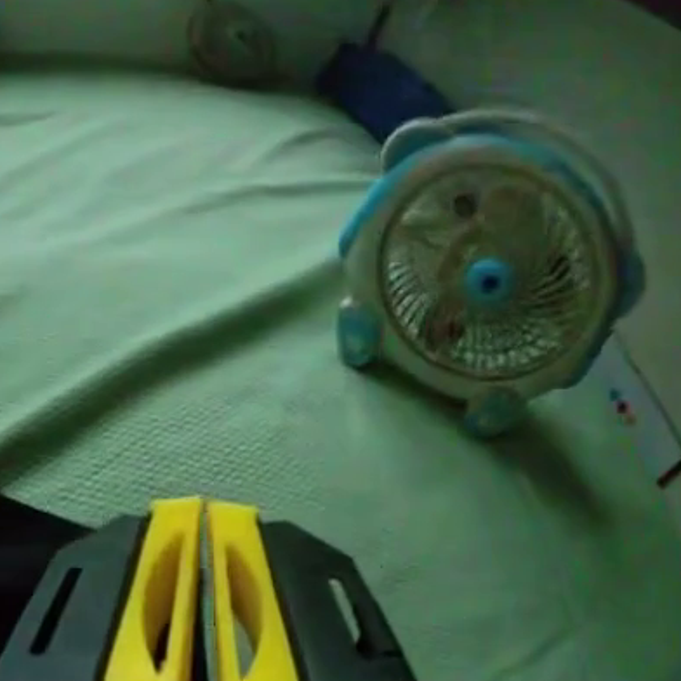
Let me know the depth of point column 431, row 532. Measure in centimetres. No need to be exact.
It's 44 centimetres away.
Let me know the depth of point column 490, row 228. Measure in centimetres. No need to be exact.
It's 51 centimetres away.
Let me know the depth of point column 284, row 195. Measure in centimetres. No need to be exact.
It's 82 centimetres away.
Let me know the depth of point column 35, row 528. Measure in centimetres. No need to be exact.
It's 26 centimetres away.
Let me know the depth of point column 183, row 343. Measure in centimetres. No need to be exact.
It's 44 centimetres away.
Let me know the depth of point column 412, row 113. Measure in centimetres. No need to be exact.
It's 119 centimetres away.
